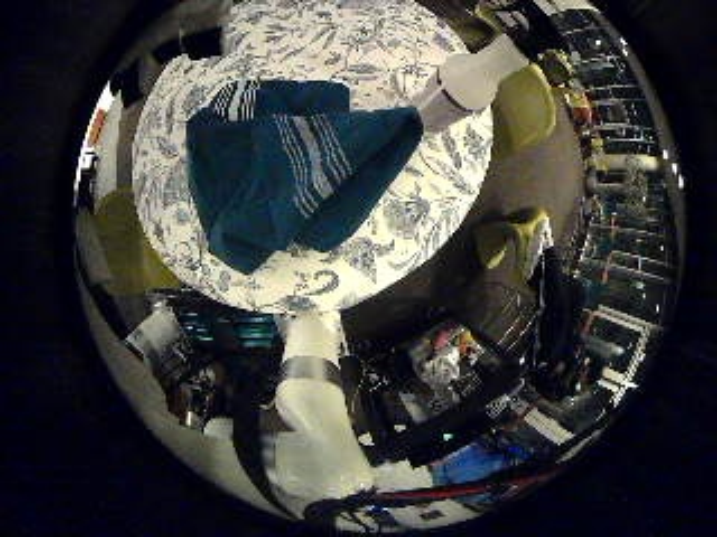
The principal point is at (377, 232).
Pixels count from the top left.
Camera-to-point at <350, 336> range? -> Looks like 115.7 cm.
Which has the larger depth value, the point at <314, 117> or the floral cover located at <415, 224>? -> The floral cover located at <415, 224> is deeper.
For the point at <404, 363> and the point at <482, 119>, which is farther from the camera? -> The more distant is the point at <404, 363>.
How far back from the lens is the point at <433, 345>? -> Somewhere near 104.1 cm.
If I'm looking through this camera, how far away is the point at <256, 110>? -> Somewhere near 18.5 cm.
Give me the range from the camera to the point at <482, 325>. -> I'd estimate 162.5 cm.
